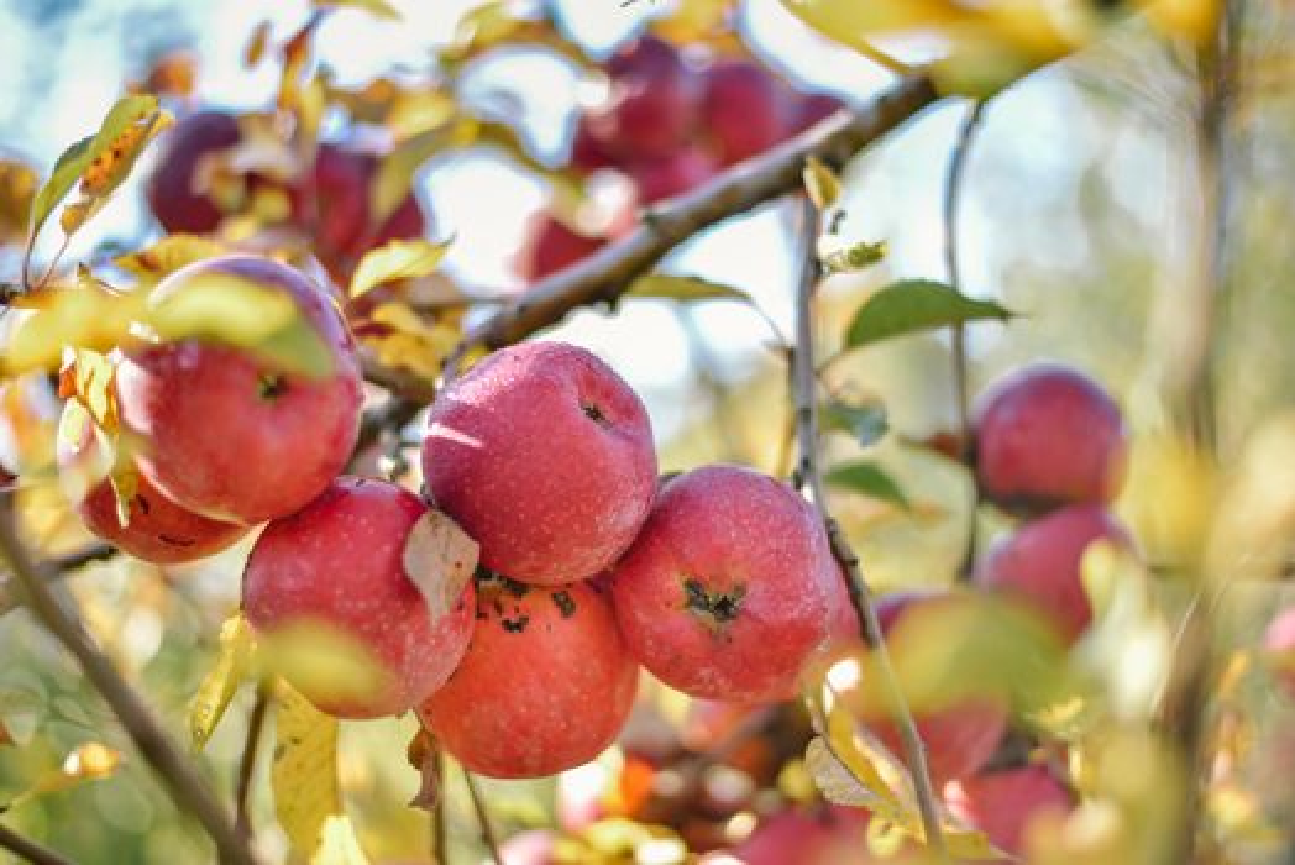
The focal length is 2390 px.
In camera coordinates, the green leaf at (915, 312) has a depth of 840 mm.
Looking at the ripe red apple at (243, 409) and the thin twig at (836, 535), the one further back is the thin twig.
The vector from the point at (379, 577) to the yellowing leaf at (221, 680) has a length of 65 mm.
The distance from the camera to the yellowing leaf at (221, 680) is 693 mm.
For the apple cluster at (500, 493) versus the out-of-focus leaf at (243, 322), closer to the camera is the out-of-focus leaf.
The distance from the camera to the point at (379, 577) is 663 mm.
The point at (510, 522) sits 684 mm from the camera.
The depth of the point at (404, 589) is 667 mm.
